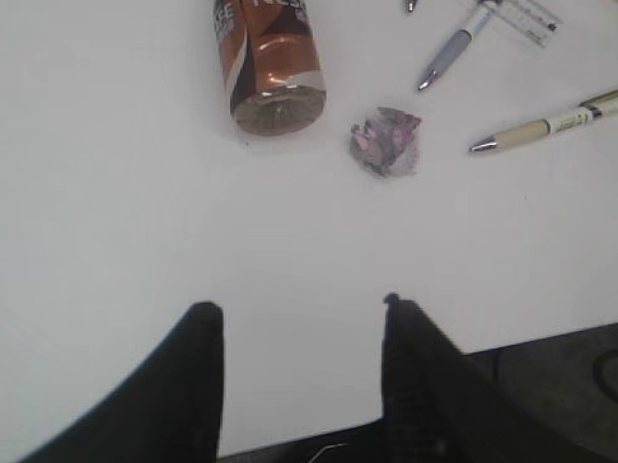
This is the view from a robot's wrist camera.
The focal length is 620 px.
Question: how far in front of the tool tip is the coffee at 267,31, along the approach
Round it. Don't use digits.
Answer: twenty-six centimetres

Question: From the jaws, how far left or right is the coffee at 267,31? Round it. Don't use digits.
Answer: left by two centimetres

